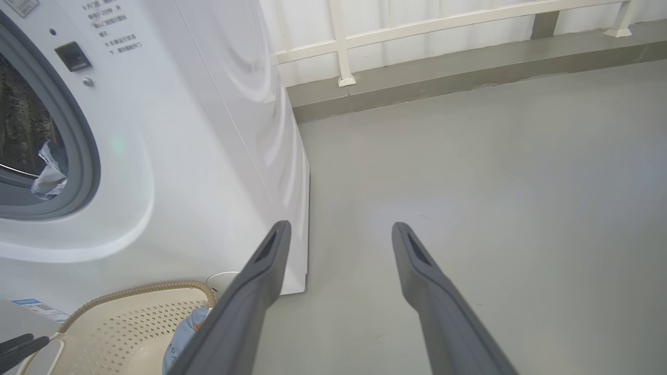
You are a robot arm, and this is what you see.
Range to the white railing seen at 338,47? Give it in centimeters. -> Estimated at 94.6cm.
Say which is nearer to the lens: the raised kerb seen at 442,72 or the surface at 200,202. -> The nearer one is the surface at 200,202.
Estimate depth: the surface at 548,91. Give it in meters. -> Close to 0.904m.
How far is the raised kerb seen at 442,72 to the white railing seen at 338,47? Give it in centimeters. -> Somewhere around 43.2cm.
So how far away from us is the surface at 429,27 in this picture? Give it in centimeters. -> 94.4cm from the camera.
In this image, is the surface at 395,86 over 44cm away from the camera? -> Yep.
